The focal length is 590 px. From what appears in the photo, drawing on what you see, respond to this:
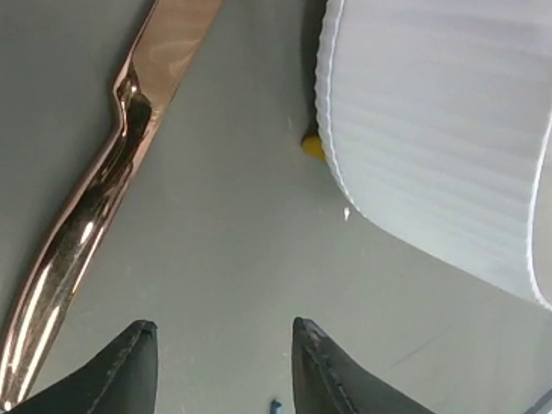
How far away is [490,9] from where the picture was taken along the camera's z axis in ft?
0.50

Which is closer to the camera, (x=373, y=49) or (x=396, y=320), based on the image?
(x=373, y=49)

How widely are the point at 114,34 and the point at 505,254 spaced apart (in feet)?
0.40

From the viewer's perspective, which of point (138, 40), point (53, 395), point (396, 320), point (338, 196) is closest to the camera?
point (53, 395)

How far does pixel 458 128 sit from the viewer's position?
0.16 m

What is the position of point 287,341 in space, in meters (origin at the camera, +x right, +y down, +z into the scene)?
(0.005, 0.062, 0.269)

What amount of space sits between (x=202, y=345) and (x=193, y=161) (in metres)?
0.08

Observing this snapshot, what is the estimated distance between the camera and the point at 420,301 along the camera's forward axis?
337 millimetres

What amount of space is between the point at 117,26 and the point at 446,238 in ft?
0.37

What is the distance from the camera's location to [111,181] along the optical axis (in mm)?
175

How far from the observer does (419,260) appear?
0.32 metres

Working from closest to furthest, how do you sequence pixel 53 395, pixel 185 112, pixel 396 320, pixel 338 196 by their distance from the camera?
pixel 53 395
pixel 185 112
pixel 338 196
pixel 396 320

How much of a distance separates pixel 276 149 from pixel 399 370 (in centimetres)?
18.9

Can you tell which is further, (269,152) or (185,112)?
(269,152)

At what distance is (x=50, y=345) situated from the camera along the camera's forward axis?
0.18 metres

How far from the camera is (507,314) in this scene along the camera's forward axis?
1.406ft

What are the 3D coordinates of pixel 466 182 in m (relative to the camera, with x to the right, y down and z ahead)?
(0.050, -0.006, 0.163)

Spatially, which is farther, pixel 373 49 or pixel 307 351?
pixel 373 49

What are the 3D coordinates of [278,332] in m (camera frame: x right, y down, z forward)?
(0.001, 0.056, 0.262)

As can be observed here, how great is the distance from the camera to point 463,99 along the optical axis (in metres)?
0.16

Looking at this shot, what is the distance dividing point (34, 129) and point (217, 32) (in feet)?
0.21

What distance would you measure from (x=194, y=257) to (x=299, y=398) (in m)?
0.09

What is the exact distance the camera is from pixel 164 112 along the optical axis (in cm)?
18.0
